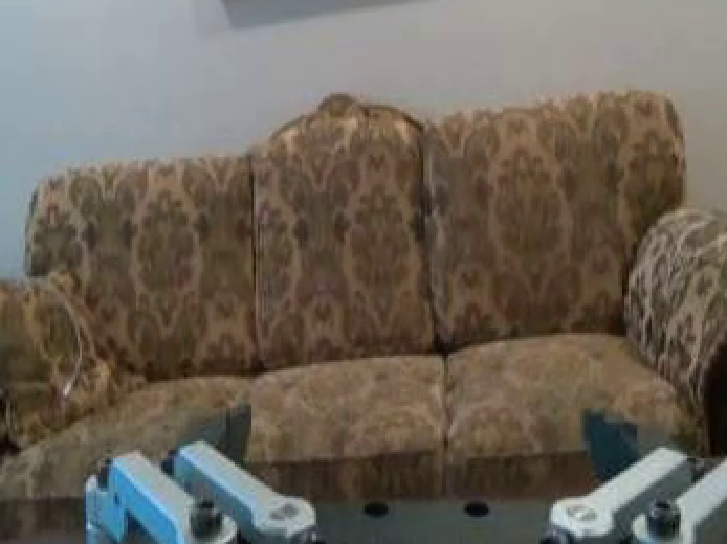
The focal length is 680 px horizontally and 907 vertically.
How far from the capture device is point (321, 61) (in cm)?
228.7

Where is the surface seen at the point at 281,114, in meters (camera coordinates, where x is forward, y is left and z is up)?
(2.319, 0.279, 0.410)

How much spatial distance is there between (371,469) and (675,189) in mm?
1105

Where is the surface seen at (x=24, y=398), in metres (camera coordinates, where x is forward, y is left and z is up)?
(1.709, 0.835, -0.231)

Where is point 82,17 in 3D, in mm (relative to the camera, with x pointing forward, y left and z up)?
(2353, 984, 671)

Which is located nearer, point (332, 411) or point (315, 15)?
point (332, 411)

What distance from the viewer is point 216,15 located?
2.306m

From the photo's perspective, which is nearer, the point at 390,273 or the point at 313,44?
the point at 390,273

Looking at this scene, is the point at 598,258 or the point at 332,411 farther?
the point at 598,258

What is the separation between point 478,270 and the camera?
194.7 centimetres

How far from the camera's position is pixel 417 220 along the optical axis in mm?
2018

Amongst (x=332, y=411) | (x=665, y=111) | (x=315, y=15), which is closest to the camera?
(x=332, y=411)

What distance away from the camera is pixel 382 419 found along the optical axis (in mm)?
1484

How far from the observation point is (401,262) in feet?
6.581

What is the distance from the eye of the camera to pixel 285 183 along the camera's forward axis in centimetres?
206.7

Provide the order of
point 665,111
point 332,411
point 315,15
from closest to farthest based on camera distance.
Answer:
point 332,411
point 665,111
point 315,15

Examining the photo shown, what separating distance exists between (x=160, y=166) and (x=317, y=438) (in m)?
0.991

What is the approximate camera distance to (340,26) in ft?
7.443

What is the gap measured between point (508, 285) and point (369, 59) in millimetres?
766

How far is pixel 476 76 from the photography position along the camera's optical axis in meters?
2.238

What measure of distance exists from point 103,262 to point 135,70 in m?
0.567

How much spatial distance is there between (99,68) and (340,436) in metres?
1.491

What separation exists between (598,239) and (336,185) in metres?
0.765
